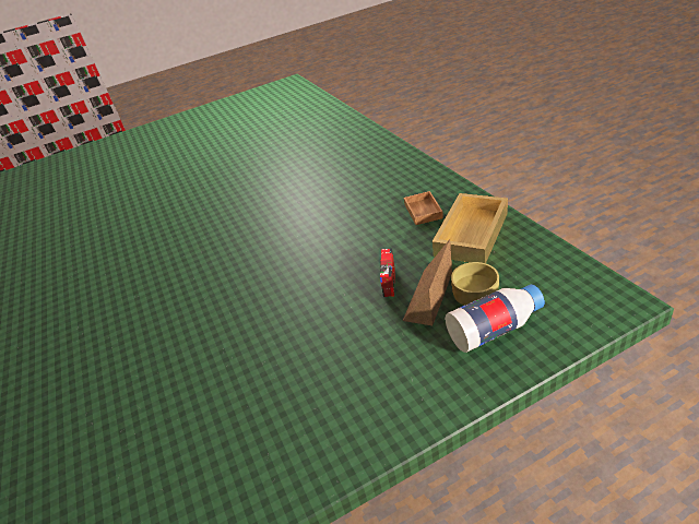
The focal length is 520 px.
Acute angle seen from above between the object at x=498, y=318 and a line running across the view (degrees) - 24 deg
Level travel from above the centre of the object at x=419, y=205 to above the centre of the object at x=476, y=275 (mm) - 208 mm
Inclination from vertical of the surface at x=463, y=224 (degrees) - 90 deg
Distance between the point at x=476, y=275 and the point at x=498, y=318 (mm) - 118 mm
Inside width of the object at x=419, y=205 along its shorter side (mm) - 41 mm
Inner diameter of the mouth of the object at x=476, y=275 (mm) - 54 mm
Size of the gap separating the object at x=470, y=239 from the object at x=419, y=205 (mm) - 17 mm
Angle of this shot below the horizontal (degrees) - 38 deg
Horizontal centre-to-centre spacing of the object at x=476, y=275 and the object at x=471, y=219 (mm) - 126 mm
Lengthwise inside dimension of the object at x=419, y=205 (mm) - 60 mm
